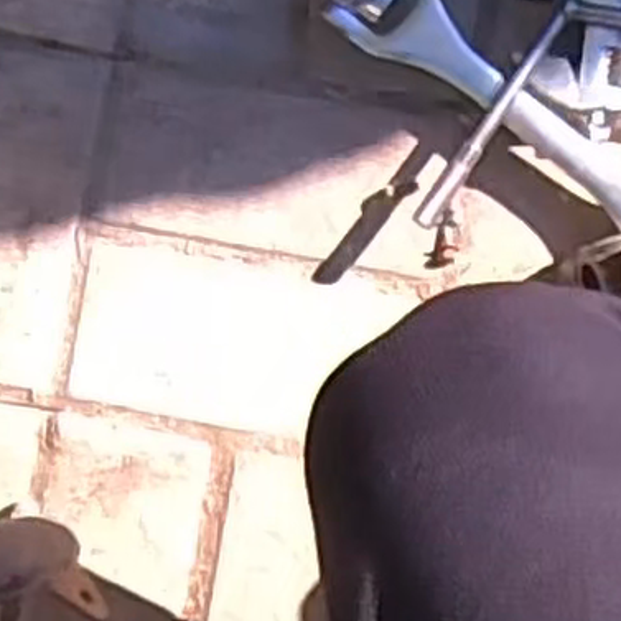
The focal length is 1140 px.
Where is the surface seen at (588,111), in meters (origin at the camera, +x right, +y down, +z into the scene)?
(0.145, -0.104, 0.594)

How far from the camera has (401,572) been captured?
1.085 feet

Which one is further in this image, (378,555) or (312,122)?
(312,122)

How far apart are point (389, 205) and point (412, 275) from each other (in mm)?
40

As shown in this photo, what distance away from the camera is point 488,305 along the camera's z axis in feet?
1.183

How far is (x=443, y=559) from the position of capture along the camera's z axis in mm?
322

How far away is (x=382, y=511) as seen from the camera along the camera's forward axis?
1.098 ft

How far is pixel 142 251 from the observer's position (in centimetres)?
64.3

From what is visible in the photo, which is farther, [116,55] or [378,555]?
[116,55]

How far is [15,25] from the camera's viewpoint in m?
0.647

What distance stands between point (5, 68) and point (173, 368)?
200 millimetres

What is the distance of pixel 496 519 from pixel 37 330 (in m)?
0.396

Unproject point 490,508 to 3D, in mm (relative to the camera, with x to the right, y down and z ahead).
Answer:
(49, 54, 320)

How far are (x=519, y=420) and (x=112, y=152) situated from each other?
382mm

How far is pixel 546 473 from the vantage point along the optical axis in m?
0.318

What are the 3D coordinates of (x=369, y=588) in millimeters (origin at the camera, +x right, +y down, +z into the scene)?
(17, 81, 341)

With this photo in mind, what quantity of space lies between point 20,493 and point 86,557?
5.4 centimetres

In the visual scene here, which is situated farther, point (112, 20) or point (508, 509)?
point (112, 20)

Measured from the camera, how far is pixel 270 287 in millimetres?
634

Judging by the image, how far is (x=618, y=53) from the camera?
59.2 centimetres

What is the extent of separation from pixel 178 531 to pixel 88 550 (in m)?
0.053
